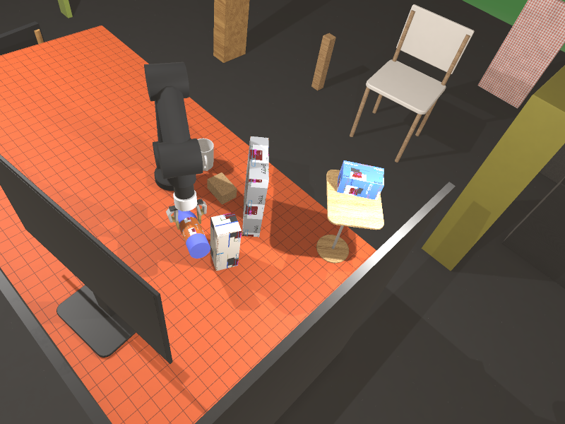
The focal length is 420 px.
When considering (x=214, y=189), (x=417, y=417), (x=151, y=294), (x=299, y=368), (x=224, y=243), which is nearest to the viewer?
(x=151, y=294)

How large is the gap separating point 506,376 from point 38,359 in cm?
225.1

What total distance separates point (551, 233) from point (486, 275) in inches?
16.65

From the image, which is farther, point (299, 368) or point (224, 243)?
point (224, 243)

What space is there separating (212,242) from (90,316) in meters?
0.40

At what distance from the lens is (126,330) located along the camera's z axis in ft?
3.89

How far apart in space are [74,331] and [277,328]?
1.859 ft

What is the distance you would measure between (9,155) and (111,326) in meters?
0.80

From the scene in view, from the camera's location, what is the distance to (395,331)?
2217mm

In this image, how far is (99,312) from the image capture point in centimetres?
120.7

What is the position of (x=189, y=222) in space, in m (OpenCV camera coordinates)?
(-0.271, 0.032, 1.236)

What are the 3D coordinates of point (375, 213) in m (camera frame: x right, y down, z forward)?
(0.268, 0.003, 1.223)

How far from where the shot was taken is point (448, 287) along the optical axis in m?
2.43

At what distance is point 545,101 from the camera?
5.512 feet

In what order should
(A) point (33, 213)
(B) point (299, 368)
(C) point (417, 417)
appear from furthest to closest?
1. (C) point (417, 417)
2. (B) point (299, 368)
3. (A) point (33, 213)

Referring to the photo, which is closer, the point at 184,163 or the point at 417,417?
the point at 184,163

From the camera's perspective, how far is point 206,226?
57.19 inches

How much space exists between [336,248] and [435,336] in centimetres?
112.1

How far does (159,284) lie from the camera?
4.254ft

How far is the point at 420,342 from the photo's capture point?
2.20 metres

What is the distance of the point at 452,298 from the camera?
239.1 cm

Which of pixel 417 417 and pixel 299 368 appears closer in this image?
pixel 299 368

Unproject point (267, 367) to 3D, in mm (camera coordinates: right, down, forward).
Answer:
(-28, 284, 771)
